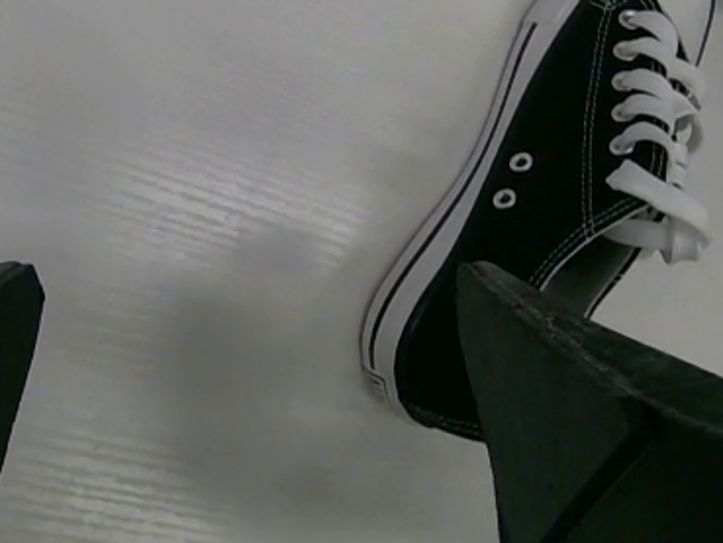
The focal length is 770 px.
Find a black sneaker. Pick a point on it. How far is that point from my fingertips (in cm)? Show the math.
Where the fingertips would meet: at (245, 277), depth ~ 14.9 cm
Black sneaker: at (569, 187), depth ~ 29.8 cm
Ahead = object depth - fingertip depth = 29.8 - 14.9 = 14.9 cm
Right of the fingertips ~ 12.0 cm
Down from the fingertips ~ -1.9 cm
Total distance = sqrt(ahead**2 + right**2 + down**2) = sqrt(14.9**2 + 12.0**2 + (-1.9)**2) = 19.2 cm
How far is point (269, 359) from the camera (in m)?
0.293
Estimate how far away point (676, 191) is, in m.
0.286
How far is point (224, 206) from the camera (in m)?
0.285
